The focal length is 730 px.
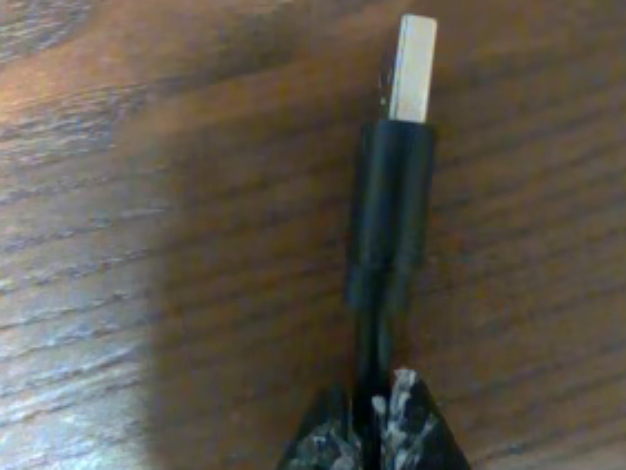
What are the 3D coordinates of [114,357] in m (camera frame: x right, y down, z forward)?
(-0.027, 0.017, 0.104)

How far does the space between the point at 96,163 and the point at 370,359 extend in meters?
0.046

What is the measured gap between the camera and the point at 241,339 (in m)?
0.102

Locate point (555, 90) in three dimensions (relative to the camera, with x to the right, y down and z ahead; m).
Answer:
(0.034, -0.020, 0.097)

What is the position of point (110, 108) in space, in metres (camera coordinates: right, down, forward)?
(-0.028, -0.018, 0.101)

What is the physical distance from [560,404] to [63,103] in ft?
0.265

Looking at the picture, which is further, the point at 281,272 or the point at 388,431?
the point at 281,272

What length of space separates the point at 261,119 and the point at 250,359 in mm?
33

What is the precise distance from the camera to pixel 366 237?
0.094 m

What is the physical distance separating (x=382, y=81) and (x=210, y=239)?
32 millimetres

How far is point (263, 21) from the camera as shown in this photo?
0.099m

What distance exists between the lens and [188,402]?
0.340 ft

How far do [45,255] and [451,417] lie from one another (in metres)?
0.061

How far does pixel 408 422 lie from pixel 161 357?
3.7 centimetres

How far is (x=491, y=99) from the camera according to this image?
3.85 inches

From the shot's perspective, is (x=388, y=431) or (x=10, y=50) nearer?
(x=388, y=431)

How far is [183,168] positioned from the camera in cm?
10.1

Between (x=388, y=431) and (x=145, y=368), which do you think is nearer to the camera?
(x=388, y=431)

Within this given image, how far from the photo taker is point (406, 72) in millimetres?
95

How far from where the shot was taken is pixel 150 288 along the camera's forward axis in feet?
0.336

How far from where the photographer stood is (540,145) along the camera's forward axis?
0.098 meters
